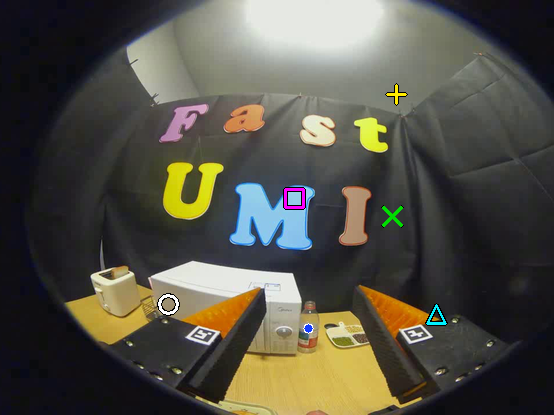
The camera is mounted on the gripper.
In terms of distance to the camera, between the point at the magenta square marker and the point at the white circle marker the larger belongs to the point at the magenta square marker.
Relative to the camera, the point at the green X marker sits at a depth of 74.1 cm.
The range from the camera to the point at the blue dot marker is 39.0 cm.
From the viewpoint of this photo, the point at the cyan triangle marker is 42.3 cm away.
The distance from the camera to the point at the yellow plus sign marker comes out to 120.9 cm.
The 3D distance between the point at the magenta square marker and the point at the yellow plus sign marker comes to 163.1 cm.
